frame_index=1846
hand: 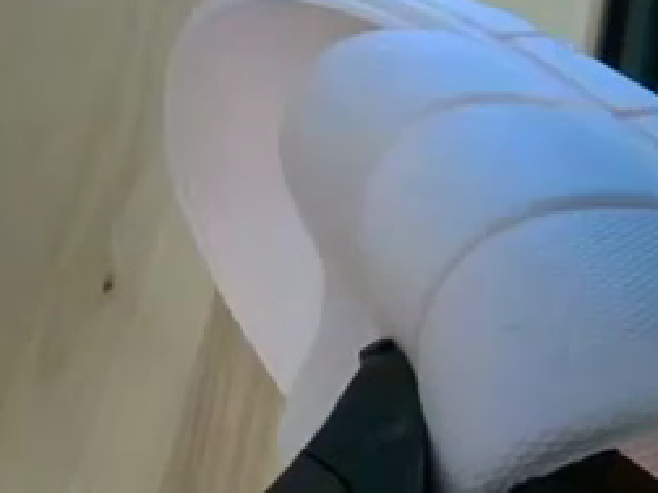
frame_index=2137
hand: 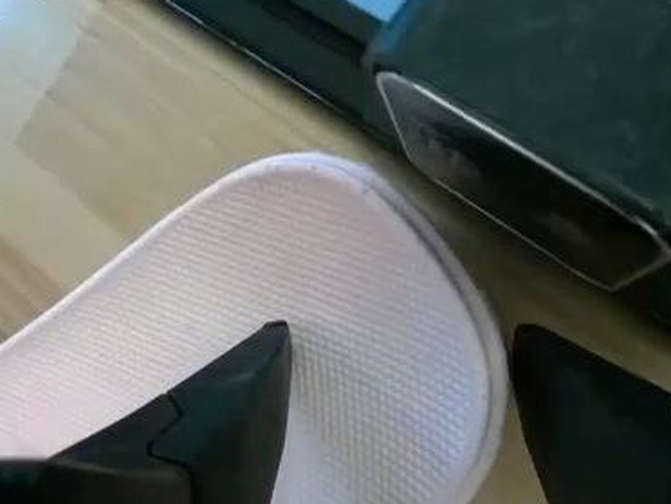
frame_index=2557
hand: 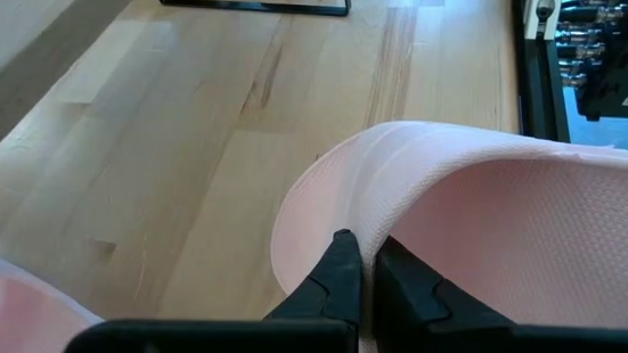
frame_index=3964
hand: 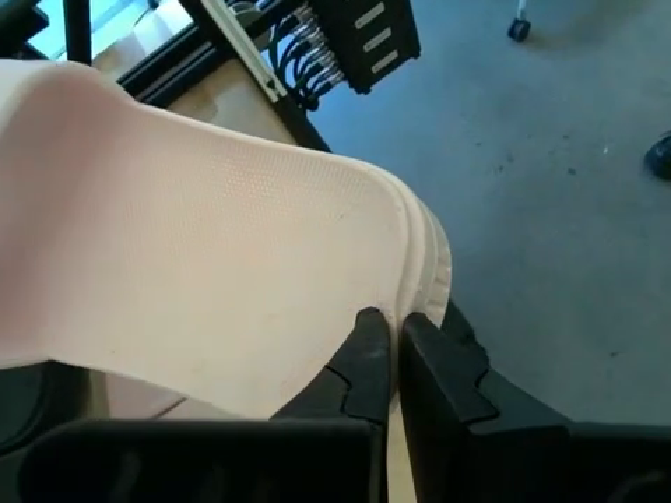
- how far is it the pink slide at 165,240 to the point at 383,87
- 144.0 cm
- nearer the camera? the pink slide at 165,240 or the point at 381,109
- The pink slide at 165,240
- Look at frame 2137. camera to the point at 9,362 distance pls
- 14.6 cm
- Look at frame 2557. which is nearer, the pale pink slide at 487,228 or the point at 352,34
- The pale pink slide at 487,228
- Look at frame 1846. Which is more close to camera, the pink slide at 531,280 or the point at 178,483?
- The pink slide at 531,280
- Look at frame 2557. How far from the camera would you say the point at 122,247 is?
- 22.6 cm
